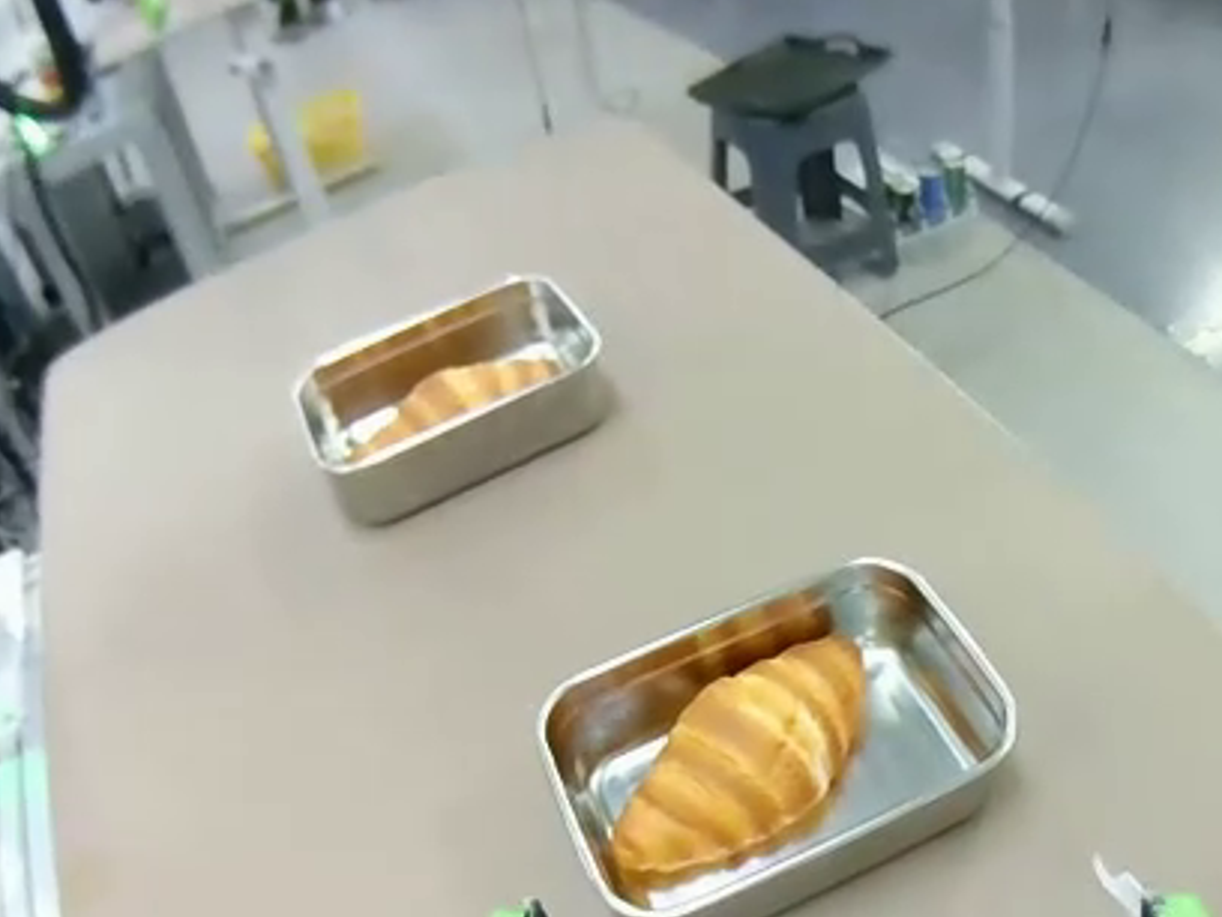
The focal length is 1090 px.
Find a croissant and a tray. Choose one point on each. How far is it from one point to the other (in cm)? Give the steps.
Croissant: at (747, 771), depth ≈ 45.0 cm
Tray: at (938, 729), depth ≈ 49.8 cm
Gap across the image ≈ 8.9 cm
Depth gap = 49.8 - 45.0 = 4.8 cm
Distance = sqrt(gap across the image^2 + depth gap^2) = sqrt(8.9^2 + 4.8^2) = 10.1 cm
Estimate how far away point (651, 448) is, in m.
0.65
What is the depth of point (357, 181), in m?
2.78
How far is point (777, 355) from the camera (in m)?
0.70
